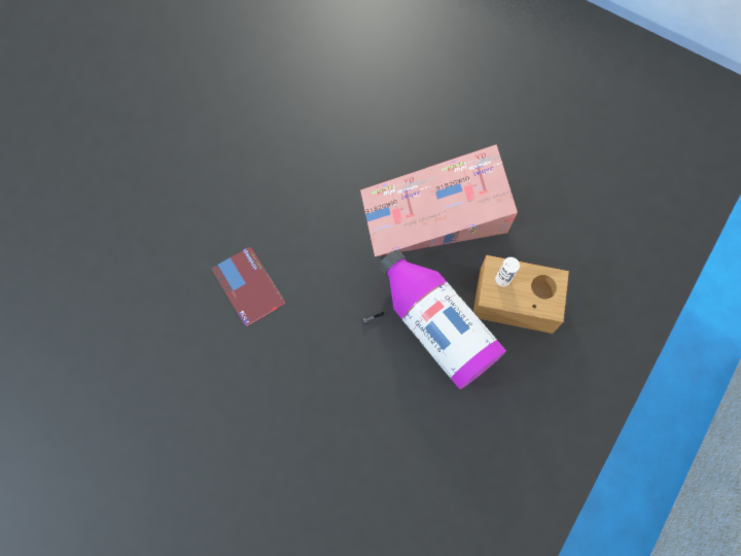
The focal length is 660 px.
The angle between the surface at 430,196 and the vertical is 71 degrees.
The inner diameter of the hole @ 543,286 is 3 cm.
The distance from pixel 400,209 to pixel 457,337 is 19 cm.
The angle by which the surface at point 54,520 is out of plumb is 90 degrees.
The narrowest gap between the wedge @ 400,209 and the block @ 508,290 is 4 cm.
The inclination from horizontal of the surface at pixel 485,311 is 89 degrees.
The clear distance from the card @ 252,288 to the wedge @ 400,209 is 12 cm.
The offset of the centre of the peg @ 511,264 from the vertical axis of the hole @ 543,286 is 5 cm.
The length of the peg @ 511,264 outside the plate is 4 cm.
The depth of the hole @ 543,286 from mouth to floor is 2 cm.
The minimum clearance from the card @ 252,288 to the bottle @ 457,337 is 12 cm.
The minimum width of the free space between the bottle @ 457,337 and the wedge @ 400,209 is 2 cm.
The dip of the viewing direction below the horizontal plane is 69 degrees.
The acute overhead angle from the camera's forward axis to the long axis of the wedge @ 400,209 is 77 degrees.
